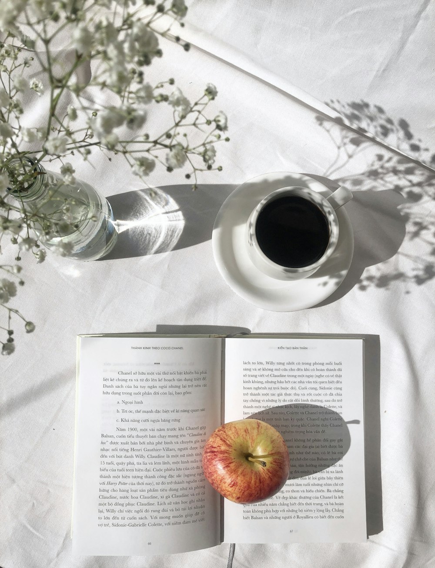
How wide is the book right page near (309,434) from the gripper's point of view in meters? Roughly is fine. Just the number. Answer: 0.14
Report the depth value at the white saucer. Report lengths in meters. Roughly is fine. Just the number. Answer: 0.60
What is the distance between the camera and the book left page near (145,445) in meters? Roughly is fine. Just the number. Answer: 0.60
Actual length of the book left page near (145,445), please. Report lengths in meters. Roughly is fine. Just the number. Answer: 0.21
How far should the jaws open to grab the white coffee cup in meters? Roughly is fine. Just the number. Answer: 0.08
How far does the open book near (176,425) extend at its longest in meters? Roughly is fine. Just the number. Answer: 0.28
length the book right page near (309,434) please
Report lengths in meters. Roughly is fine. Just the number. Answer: 0.20
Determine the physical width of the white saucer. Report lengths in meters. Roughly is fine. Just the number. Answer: 0.14
